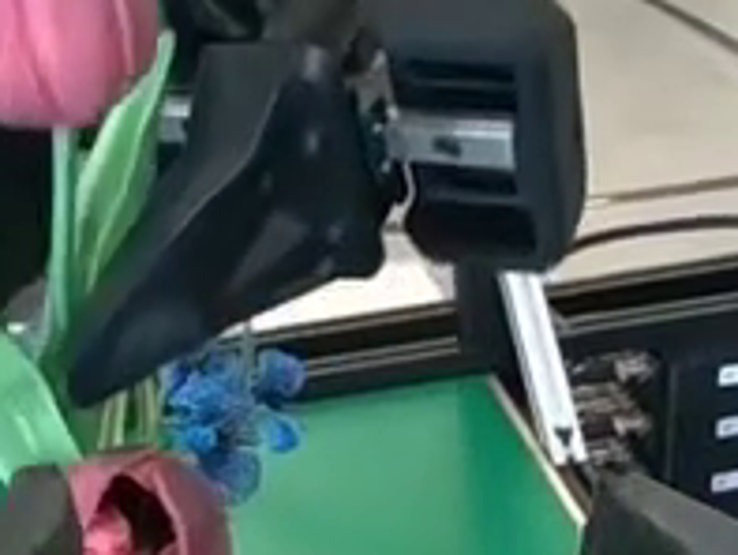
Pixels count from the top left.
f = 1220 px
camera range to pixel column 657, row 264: 89.7 cm
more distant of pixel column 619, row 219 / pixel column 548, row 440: pixel column 619, row 219
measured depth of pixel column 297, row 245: 26.0 cm
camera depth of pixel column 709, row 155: 346.8 cm
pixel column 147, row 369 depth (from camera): 23.5 cm
